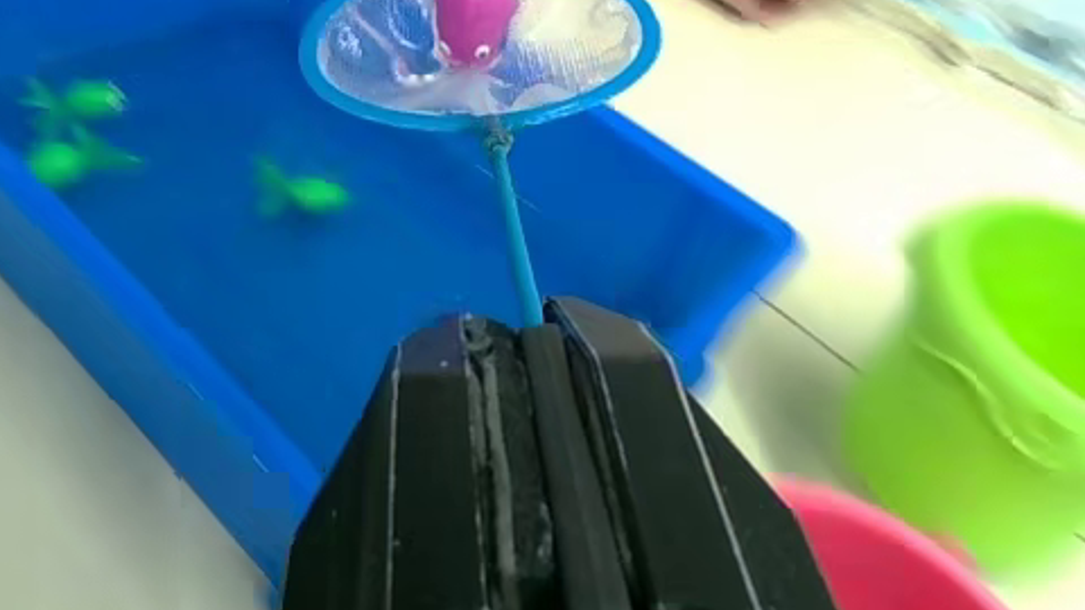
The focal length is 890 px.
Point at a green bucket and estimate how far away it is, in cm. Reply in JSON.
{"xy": [1025, 405], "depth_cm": 23.2}
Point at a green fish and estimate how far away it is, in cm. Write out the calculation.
Location: (313, 195)
Edge pixels: (261, 187), (342, 187)
Size in the image = 342 - 261 = 81 px
True size ~ 3.1 cm
Depth = focal length * true size / size in the image = 890 * 3.1 / 81 = 34.1 cm
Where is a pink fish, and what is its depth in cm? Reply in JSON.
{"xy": [478, 3], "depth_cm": 19.4}
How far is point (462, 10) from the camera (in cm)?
19.5
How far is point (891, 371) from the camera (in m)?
0.283
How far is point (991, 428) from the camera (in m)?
0.249
